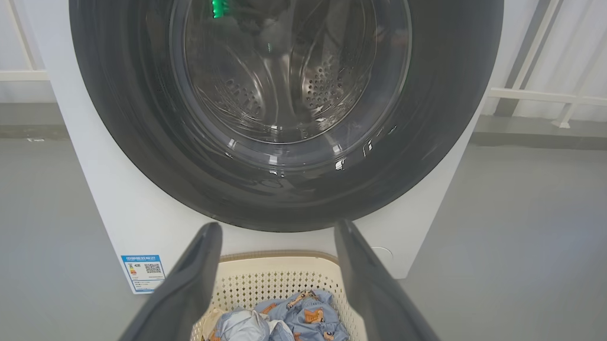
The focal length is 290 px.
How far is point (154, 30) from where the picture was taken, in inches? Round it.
About 12 inches
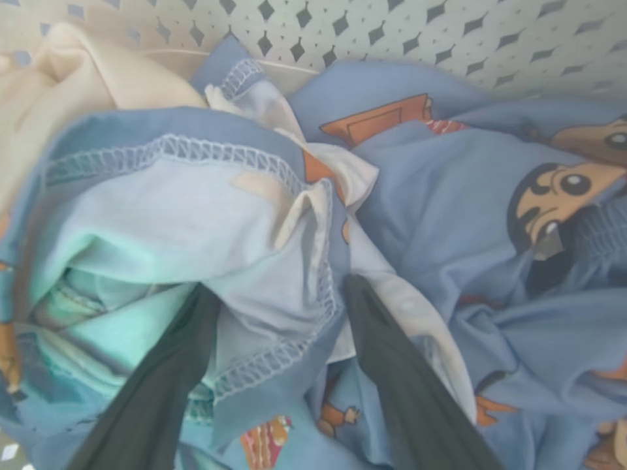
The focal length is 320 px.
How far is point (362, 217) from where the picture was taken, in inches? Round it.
About 4 inches
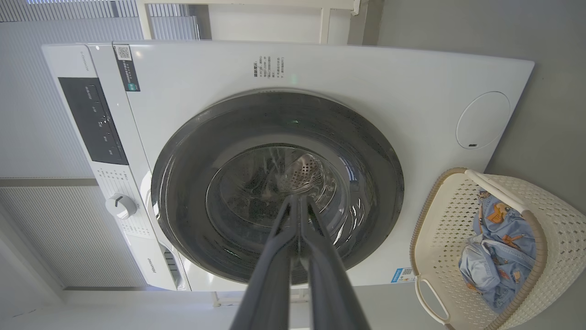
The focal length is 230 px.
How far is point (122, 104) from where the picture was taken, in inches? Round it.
About 13 inches
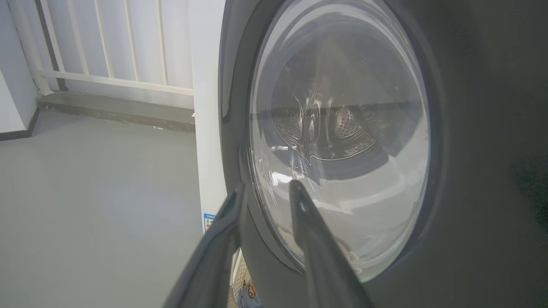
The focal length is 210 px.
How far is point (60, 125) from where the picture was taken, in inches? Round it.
About 47 inches
